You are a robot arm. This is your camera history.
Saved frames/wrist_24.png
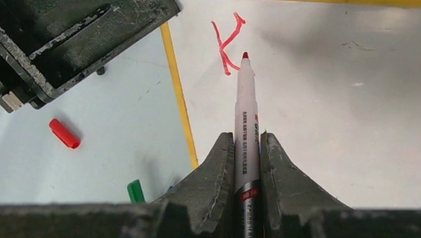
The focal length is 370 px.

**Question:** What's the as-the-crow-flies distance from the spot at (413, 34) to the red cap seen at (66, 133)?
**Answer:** Approx. 0.367 m

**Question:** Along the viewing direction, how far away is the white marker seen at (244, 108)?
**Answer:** Approx. 0.151 m

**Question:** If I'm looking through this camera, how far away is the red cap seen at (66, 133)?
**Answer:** Approx. 0.423 m

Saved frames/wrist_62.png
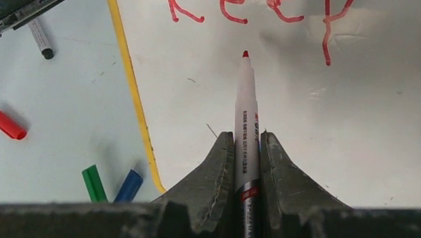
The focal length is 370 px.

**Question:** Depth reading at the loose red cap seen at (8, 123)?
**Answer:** Approx. 0.383 m

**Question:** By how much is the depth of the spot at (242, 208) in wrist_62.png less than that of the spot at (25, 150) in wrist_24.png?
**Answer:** 0.345 m

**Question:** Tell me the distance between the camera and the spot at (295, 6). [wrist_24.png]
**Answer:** Approx. 0.180 m

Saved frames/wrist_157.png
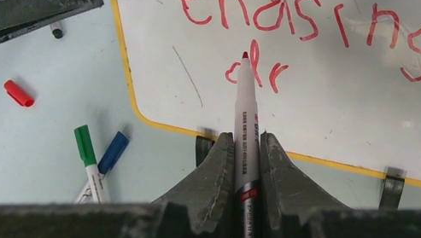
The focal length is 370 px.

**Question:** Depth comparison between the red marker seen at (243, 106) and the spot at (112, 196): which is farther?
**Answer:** The spot at (112, 196)

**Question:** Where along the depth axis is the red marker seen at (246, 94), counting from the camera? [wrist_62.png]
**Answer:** Approx. 0.157 m

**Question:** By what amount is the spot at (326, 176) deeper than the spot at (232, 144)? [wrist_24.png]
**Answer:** Approx. 0.110 m

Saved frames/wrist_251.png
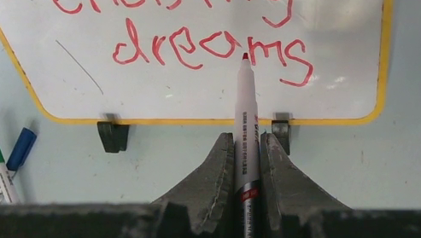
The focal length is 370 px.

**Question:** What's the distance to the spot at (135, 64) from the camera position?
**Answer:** Approx. 0.294 m

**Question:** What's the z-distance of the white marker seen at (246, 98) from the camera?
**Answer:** Approx. 0.153 m

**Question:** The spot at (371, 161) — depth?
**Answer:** Approx. 0.281 m

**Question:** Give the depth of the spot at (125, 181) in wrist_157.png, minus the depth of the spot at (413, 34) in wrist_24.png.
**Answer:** 0.202 m

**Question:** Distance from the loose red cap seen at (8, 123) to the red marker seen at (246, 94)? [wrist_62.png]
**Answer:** Approx. 0.311 m

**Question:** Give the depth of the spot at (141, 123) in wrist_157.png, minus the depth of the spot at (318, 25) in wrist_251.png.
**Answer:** 0.147 m

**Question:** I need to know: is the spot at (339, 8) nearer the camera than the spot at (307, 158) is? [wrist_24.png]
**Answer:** Yes

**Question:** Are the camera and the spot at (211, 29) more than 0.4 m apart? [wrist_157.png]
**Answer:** No

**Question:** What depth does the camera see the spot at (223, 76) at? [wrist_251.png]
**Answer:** Approx. 0.279 m

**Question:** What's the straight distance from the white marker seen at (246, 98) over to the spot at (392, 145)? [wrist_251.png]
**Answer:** Approx. 0.182 m

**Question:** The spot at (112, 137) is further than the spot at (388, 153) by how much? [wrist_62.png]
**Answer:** Approx. 0.140 m

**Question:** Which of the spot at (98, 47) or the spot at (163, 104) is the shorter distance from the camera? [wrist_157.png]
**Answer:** The spot at (163, 104)

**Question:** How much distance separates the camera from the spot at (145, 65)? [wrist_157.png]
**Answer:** Approx. 0.314 m

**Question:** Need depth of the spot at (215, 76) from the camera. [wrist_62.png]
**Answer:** Approx. 0.220 m

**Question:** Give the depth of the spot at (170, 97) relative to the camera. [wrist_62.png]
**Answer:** Approx. 0.238 m

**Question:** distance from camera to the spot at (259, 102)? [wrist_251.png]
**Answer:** Approx. 0.285 m

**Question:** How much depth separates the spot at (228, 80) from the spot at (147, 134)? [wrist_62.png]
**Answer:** Approx. 0.041 m

